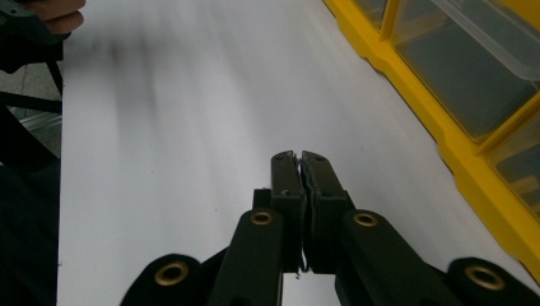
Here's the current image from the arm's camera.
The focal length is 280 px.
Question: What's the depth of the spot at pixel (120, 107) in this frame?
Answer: 290 millimetres.

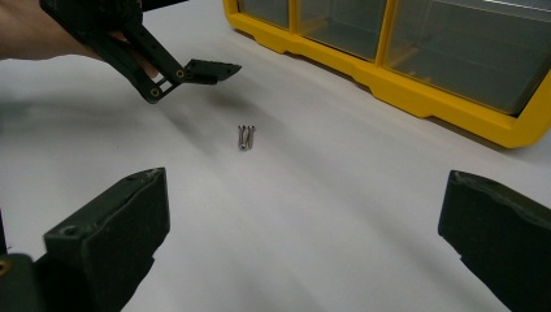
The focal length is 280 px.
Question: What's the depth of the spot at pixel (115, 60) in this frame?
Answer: 186 millimetres.

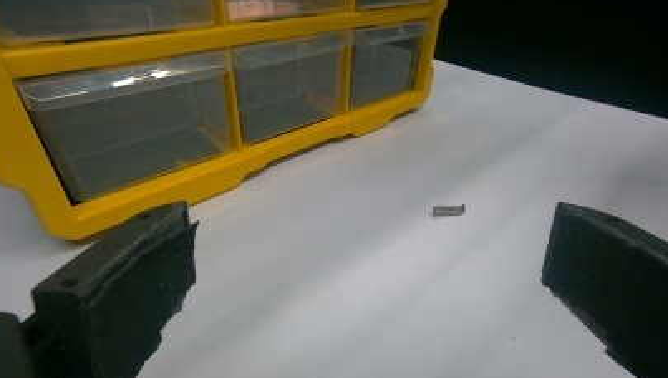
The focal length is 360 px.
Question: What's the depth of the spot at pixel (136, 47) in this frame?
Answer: 208 millimetres.

